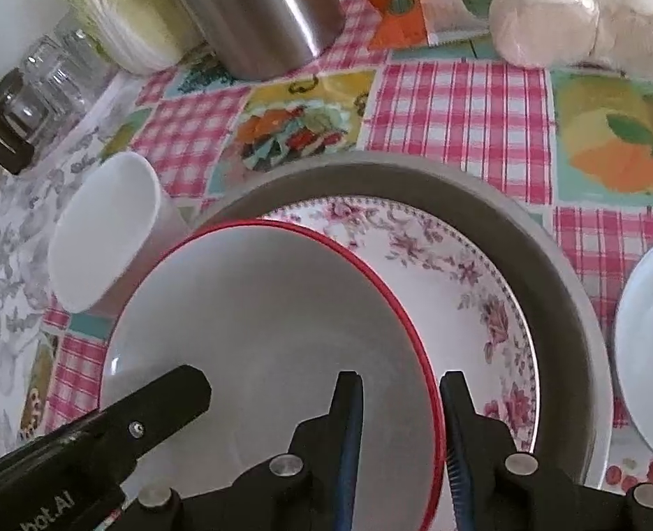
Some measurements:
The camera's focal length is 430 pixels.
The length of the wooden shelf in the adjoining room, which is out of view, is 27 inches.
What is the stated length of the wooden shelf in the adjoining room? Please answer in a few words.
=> 27 inches
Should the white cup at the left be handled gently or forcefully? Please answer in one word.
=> Gently
Compute the depth of the basin at [562, 295] in camera coordinates. No need to be exact. Tell me briefly.
=> The depth is 15 cm.
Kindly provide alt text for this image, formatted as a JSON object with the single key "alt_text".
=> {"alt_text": "Black gripper near dishes and a metal basin on a table with a checked and fruit-patterned cloth"}
Please report the distance between the lens and the point at [104, 234]. No need to be exact. Tell me briefly.
=> Around 31 cm.
The basin at [562, 295] is how far from the red-rimmed bowl at [254, 326]? No need to be exact. Tell me briefly.
=> I'd say 12 cm.
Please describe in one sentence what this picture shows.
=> Black robotic gripper fingers are positioned over dishes and a wide metal basin on a table with a colourful, fruit-patterned covering.
